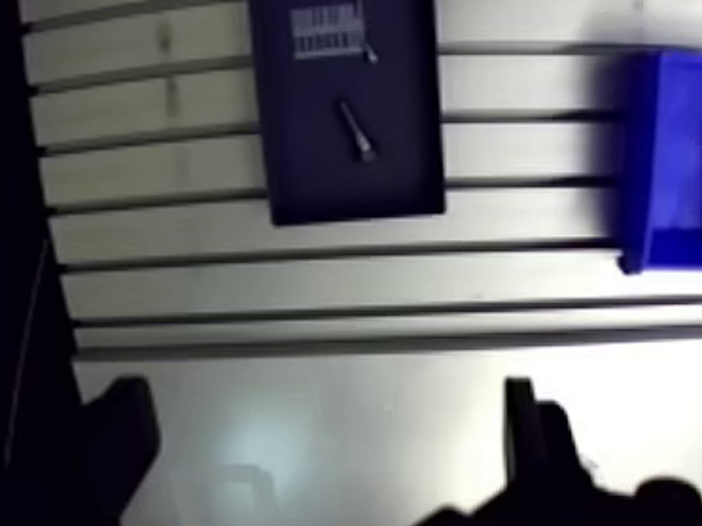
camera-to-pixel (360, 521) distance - 62.4 centimeters
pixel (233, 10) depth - 49.9 centimeters
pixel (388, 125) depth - 51.3 centimeters
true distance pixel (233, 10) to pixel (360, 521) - 44.1 centimeters
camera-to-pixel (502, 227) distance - 53.8 centimeters
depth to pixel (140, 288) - 57.9 centimeters
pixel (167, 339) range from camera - 59.3 centimeters
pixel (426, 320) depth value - 57.1 centimeters
